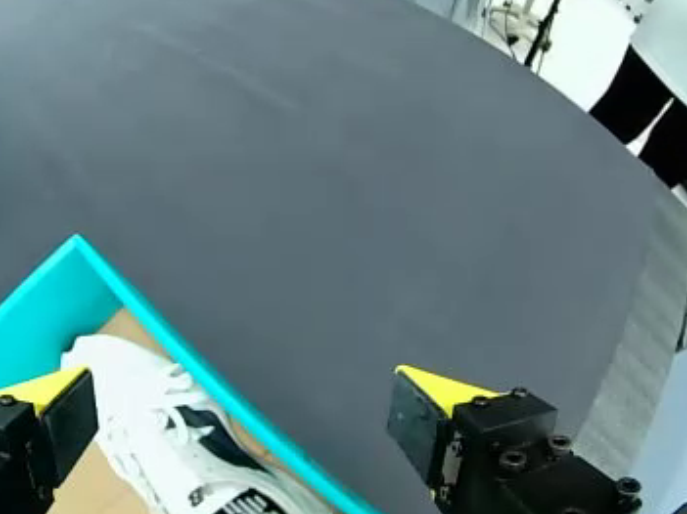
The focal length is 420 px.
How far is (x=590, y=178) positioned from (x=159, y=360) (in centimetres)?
60.3

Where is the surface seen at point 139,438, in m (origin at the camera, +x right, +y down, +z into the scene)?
(-0.139, 0.137, 0.254)

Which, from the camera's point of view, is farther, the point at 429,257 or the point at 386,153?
the point at 386,153

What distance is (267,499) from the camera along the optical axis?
29.7cm

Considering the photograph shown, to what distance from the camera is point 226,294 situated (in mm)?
406

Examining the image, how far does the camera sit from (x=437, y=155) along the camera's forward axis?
50.8cm

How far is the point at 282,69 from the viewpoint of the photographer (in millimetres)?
538

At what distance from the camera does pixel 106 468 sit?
315 millimetres

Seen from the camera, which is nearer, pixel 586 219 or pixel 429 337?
pixel 429 337

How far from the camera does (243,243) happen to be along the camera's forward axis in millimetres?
430

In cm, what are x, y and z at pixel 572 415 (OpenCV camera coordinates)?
(27.4, 18.3, 40.2)

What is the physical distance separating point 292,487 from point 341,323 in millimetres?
167

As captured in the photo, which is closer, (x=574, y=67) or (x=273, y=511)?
(x=273, y=511)

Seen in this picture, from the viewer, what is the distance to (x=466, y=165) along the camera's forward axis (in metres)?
0.509

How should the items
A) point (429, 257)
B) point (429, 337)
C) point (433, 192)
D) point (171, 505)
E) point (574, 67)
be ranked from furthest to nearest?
point (574, 67) > point (433, 192) > point (429, 257) > point (429, 337) > point (171, 505)

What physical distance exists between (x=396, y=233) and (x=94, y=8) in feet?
2.263

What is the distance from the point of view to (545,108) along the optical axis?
1.893 ft

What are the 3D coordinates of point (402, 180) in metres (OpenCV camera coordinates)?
(0.072, -0.089, 0.485)

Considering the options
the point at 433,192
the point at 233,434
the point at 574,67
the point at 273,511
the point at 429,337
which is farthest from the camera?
the point at 574,67

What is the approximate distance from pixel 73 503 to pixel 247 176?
0.412 meters

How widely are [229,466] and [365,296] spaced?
0.221 m

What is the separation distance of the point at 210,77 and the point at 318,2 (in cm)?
25.7

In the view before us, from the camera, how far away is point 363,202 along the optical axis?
0.467 m
